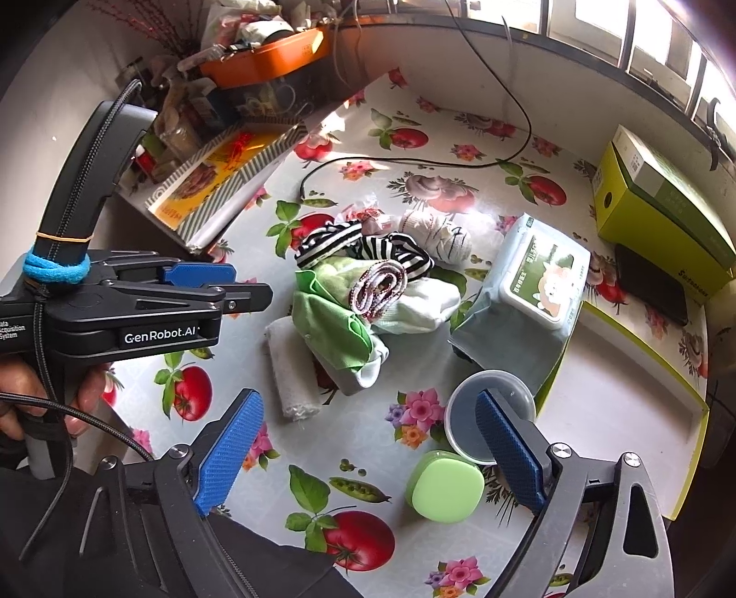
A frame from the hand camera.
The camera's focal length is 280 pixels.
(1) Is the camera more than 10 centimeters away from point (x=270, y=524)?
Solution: yes
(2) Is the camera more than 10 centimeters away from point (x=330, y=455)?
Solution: yes
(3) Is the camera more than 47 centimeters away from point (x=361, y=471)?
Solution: no
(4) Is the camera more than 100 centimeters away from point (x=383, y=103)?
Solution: no
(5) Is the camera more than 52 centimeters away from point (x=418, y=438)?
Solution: no
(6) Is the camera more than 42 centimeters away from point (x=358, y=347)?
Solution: no
